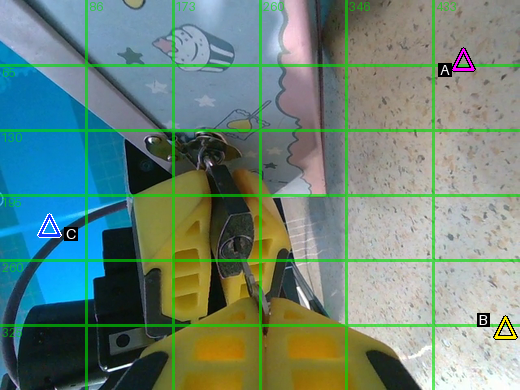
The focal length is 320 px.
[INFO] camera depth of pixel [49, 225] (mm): 724
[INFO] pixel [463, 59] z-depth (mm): 106
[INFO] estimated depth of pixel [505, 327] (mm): 117
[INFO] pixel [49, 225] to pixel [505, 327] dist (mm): 838
